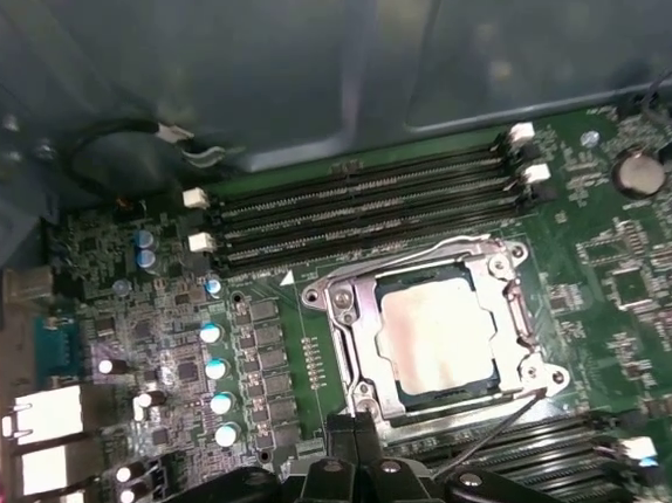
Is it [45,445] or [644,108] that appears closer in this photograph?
[45,445]

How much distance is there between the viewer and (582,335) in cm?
20.2

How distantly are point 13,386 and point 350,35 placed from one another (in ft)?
0.566

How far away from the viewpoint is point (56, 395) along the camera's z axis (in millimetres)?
163

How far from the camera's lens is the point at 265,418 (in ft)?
0.621

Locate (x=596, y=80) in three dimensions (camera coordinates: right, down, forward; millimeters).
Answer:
(117, -77, 210)

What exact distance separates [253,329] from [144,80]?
0.346 ft

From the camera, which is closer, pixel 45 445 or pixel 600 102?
pixel 45 445

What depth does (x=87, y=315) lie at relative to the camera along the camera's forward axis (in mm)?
200

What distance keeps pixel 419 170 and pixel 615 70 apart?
9.4 centimetres

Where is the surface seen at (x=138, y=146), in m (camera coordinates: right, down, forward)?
(-0.076, -0.040, 0.176)

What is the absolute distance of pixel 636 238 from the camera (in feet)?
0.701

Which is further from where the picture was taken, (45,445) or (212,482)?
(45,445)

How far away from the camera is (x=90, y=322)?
199mm

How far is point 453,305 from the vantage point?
0.195 metres

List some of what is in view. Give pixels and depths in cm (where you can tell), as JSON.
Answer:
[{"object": "silvery cpu cover", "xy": [504, 310], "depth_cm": 19.7}, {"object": "thin wire locking lever", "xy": [496, 425]}, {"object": "pale square cpu", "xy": [436, 339], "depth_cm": 19.2}]

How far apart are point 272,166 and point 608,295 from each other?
6.38 inches

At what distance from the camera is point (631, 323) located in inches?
8.01
